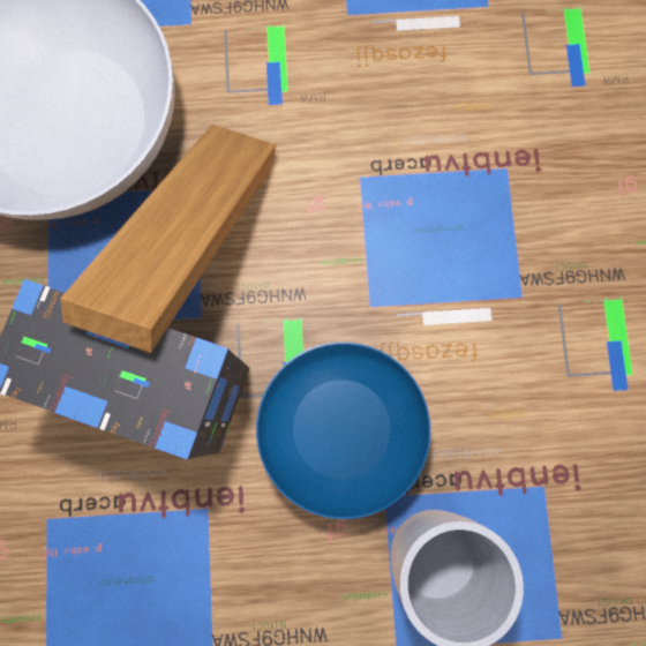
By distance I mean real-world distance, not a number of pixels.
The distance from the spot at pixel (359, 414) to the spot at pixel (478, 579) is 12 cm.
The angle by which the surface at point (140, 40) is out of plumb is 35°.
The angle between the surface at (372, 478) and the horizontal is 35°.
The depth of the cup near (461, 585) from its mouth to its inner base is 7 cm.
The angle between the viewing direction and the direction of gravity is 9°.
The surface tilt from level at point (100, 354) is 0°.
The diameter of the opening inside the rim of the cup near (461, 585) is 5 cm.
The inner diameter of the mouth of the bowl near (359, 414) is 10 cm.
